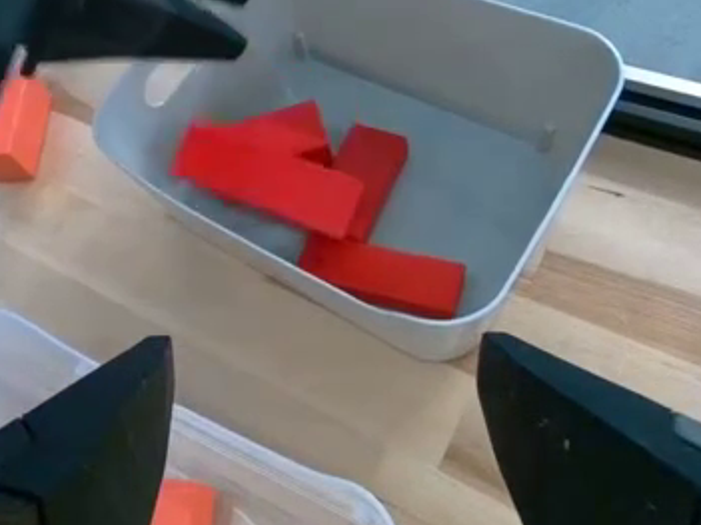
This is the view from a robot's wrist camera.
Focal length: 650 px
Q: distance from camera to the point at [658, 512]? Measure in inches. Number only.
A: 2.7
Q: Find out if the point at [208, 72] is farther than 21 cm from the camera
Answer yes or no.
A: Yes.
